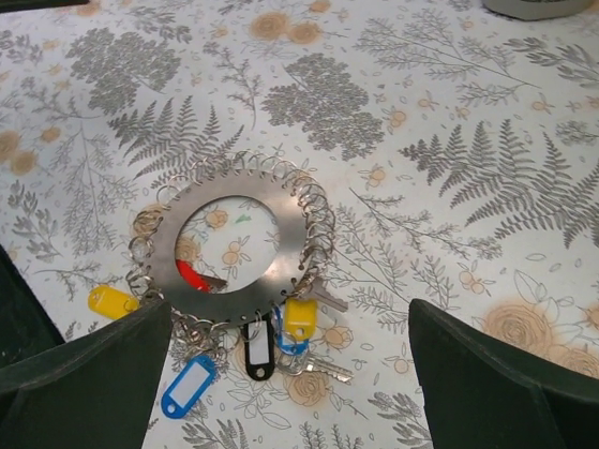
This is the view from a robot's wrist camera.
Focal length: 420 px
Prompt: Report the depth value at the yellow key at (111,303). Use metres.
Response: 0.335 m or so.

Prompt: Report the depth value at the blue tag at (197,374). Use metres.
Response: 0.300 m or so.

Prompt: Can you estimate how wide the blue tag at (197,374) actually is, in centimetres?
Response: About 2.1 cm, judging by the image.

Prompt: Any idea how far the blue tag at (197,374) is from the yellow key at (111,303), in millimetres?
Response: Looks like 96 mm.

